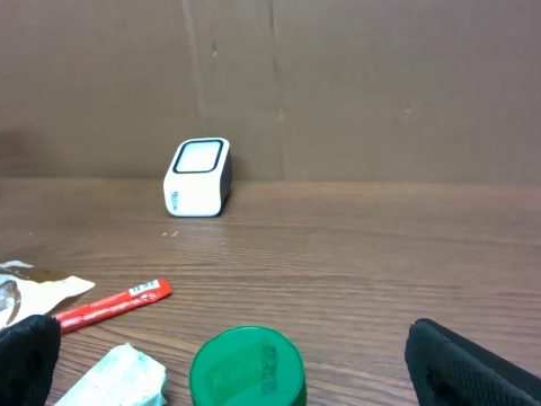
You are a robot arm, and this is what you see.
Give the distance from the end effector fingertips to the barcode at <152, 285>. (Unit: centimetres) A rough figure will do. Spell it out.
thirty-four centimetres
Give the distance from the end effector fingertips to the tan Pantree snack bag at <15, 291>. (Unit: centimetres) A rough figure will do. Spell it out.
thirty-nine centimetres
